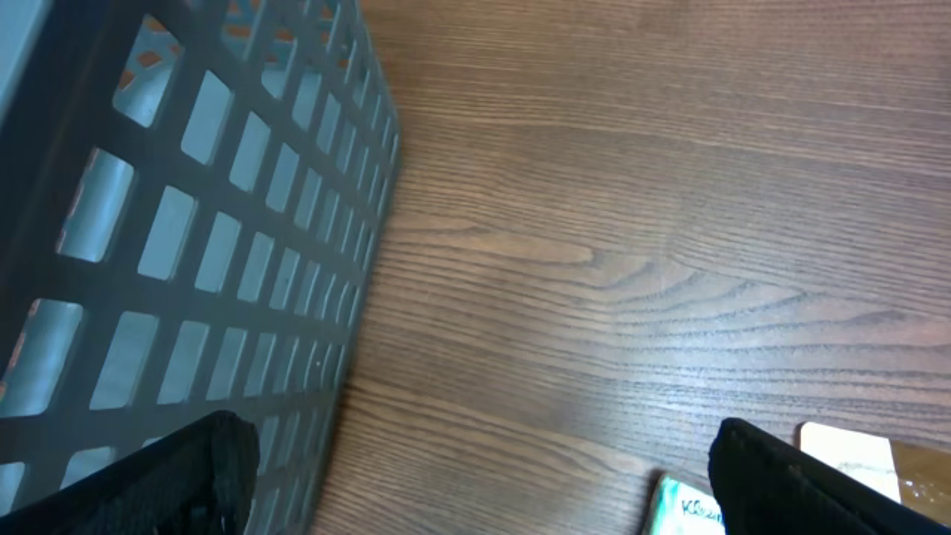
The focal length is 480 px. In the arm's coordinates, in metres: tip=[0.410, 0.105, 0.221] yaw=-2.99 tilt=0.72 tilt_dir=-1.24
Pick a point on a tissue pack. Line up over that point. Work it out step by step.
Tissue pack: at (684, 507)
Spot straight below the gripper: (528, 408)
Gap right in the image ≈ 0.085 m
Gap up in the image ≈ -0.050 m
Image right, in the arm's axes = (cos(yaw), sin(yaw)) = (cos(-2.99), sin(-2.99)) = (-0.989, -0.151)
Image up, in the arm's axes = (-sin(yaw), cos(yaw)) = (0.151, -0.989)
Move = gap right * image right + gap up * image up = 0.085 * (-0.989, -0.151) + (-0.050) * (0.151, -0.989) = (-0.092, 0.037) m
Target = tip + move = (0.410, 0.105) + (-0.092, 0.037) = (0.318, 0.142) m
Length of the move = sqrt((-0.092)^2 + 0.037^2) = 0.099 m
Lined up before moving (within 0.02 m)? 0.099 >= 0.02, so no
